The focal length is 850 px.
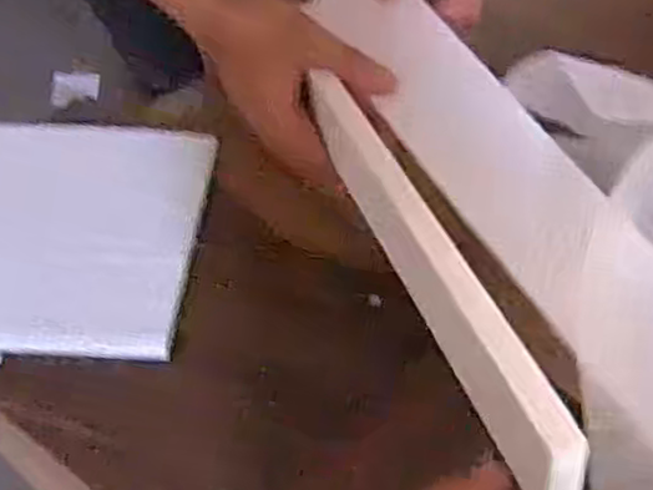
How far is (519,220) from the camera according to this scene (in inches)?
19.61

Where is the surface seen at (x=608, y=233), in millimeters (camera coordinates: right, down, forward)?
(158, -7, 450)

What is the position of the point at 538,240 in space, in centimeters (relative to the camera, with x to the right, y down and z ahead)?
(12.7, -0.3, 48.6)

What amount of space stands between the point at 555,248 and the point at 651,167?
7.3 cm

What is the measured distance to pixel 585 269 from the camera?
0.458 m

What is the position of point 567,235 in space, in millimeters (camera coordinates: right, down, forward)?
(140, -6, 471)

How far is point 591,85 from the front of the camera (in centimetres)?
45.7

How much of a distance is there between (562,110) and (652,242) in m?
0.095

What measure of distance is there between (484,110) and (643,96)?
0.114 metres

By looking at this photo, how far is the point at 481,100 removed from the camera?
1.730ft

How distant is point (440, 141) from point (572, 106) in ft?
0.337

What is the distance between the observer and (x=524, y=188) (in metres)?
0.500

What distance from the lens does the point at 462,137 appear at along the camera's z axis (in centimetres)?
53.6

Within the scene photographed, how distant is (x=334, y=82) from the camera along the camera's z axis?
52.9 cm

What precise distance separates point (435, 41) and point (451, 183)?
93 mm

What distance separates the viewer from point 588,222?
461 millimetres

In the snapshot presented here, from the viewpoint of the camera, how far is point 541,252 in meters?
0.483
